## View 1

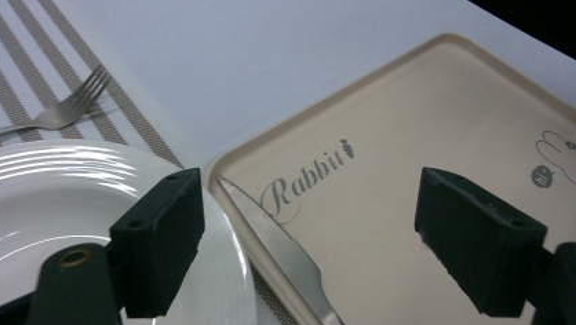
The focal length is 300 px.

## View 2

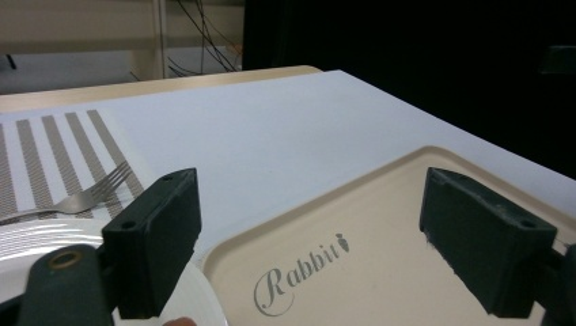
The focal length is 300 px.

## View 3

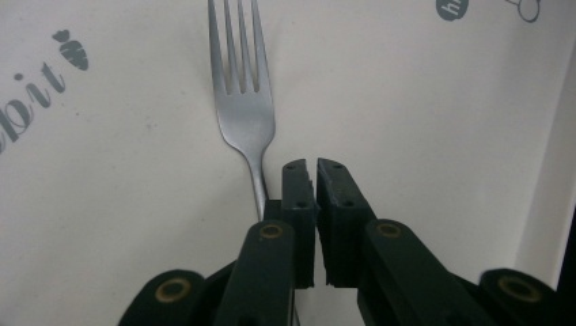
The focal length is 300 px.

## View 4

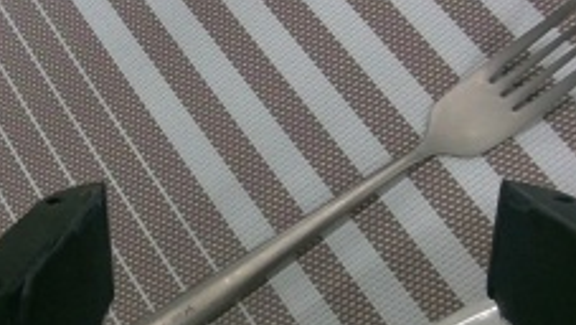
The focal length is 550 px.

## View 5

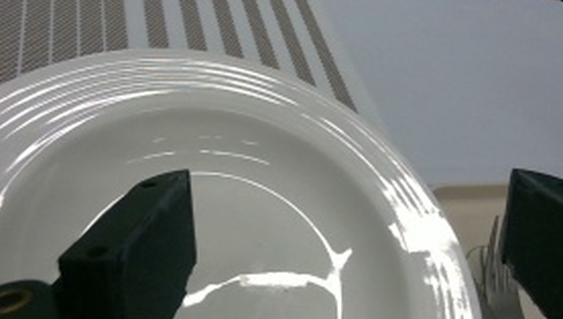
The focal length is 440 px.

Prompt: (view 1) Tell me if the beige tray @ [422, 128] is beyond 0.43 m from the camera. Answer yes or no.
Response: no

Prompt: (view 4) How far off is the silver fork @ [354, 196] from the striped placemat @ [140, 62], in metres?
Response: 0.092 m

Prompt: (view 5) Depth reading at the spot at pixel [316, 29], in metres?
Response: 0.328 m

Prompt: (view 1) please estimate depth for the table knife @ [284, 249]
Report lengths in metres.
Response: 0.198 m

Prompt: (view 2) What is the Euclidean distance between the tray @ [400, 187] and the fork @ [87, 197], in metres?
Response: 0.320 m

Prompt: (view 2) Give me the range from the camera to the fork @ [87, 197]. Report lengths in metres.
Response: 0.257 m

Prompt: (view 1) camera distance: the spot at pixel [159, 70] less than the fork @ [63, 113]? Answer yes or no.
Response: no

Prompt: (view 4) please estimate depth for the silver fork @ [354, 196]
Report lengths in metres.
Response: 0.177 m

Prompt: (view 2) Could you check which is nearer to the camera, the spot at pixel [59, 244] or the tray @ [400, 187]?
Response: the spot at pixel [59, 244]

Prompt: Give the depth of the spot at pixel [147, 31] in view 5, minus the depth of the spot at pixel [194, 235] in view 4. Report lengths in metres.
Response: 0.080 m

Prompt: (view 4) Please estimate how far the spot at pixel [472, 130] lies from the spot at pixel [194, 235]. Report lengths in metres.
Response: 0.098 m

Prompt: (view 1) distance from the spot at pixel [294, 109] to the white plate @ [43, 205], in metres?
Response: 0.196 m

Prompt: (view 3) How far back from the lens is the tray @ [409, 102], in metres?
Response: 0.143 m

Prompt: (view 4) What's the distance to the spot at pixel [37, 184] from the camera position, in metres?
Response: 0.195 m

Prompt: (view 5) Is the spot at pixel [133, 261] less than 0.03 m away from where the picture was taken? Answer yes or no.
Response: no

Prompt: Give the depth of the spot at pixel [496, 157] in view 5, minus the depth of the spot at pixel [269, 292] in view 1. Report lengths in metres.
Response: 0.126 m

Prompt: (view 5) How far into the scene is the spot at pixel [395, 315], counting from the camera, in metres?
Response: 0.180 m

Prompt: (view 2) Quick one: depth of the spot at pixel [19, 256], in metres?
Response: 0.176 m

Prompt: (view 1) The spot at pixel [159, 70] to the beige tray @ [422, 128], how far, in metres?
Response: 0.253 m

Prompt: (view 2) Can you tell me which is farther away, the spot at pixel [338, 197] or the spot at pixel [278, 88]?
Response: the spot at pixel [278, 88]

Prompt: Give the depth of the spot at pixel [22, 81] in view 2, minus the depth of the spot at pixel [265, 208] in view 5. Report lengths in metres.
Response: 1.493 m

